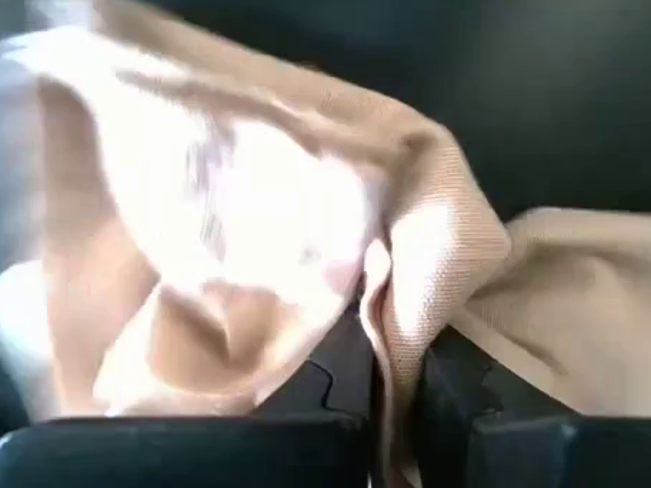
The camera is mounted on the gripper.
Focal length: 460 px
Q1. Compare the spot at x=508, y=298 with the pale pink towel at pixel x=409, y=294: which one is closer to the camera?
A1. The pale pink towel at pixel x=409, y=294

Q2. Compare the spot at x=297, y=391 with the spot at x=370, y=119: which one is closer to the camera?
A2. The spot at x=297, y=391

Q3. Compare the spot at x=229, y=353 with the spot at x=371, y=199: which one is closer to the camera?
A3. The spot at x=371, y=199

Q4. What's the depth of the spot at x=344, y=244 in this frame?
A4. Approximately 96 millimetres

